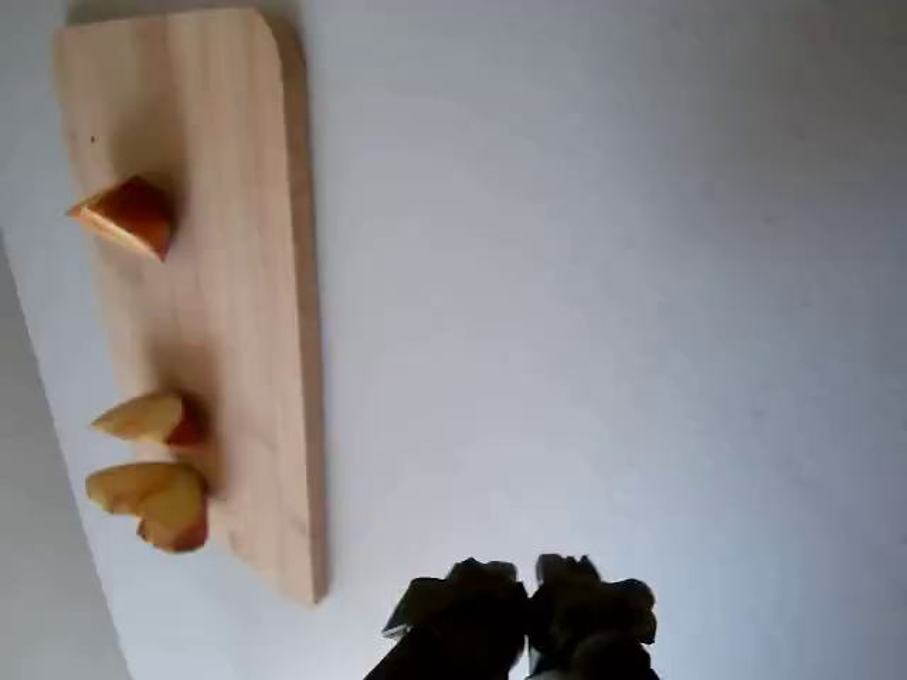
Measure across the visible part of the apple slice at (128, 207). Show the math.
Real size ~ 2.6 cm
Edge pixels: (112, 241), (142, 180)
Size in the image = sqrt((142 - 112)**2 + (241 - 180)**2) = 68 px
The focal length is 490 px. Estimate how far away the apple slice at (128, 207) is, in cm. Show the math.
Depth = focal length * real size / size in the image = 490 * 2.6 / 68 = 18.7 cm
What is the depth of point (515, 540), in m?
0.163
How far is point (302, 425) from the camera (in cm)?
18.9
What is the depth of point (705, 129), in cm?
9.7
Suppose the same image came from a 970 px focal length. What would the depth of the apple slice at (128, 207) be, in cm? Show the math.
Depth = focal length * real size / size in the image = 970 * 2.6 / 68 = 37.1 cm
